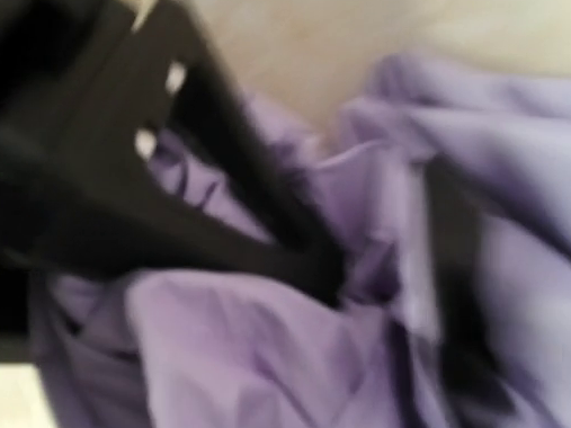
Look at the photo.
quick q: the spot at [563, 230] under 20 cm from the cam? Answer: Yes
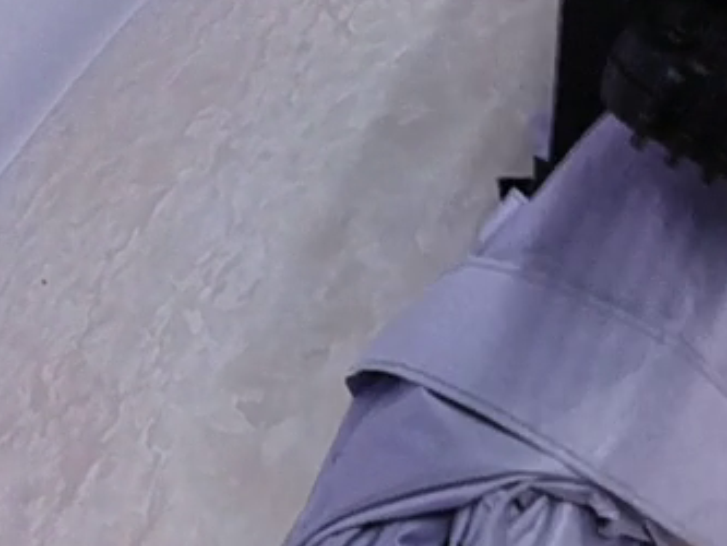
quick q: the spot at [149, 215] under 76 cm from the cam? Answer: Yes
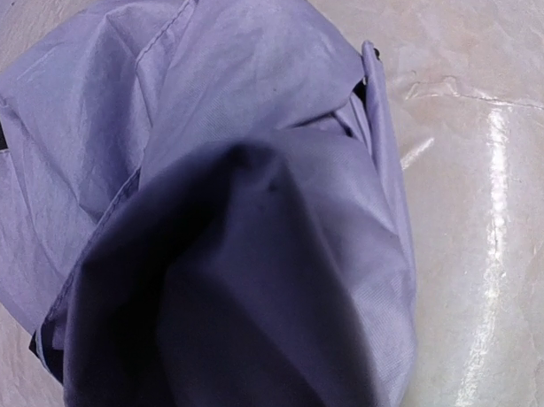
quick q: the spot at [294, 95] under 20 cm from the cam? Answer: Yes
